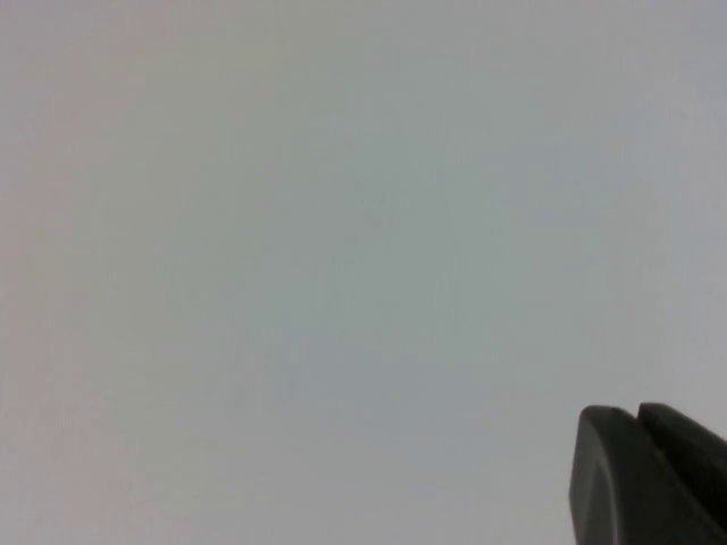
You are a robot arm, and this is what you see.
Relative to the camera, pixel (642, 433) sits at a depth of 98 mm.
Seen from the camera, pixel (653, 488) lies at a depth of 82 mm.
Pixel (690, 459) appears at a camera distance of 91 mm.
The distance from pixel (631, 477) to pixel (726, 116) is 399 mm.
